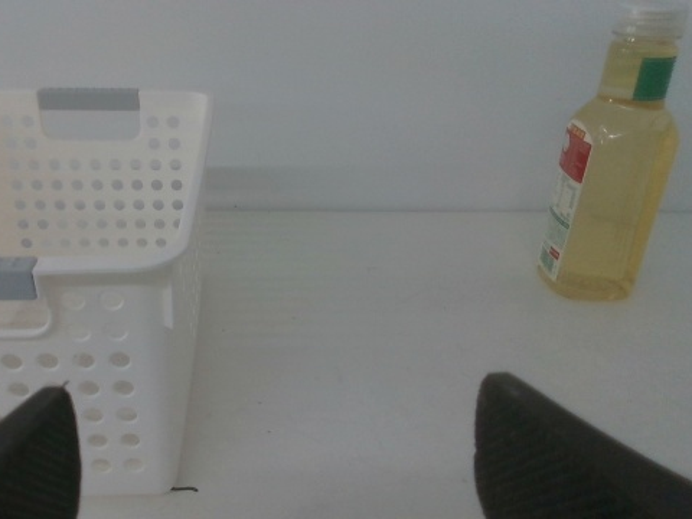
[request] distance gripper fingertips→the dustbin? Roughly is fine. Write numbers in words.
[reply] six inches
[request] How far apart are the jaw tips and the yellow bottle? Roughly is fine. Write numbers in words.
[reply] sixteen inches
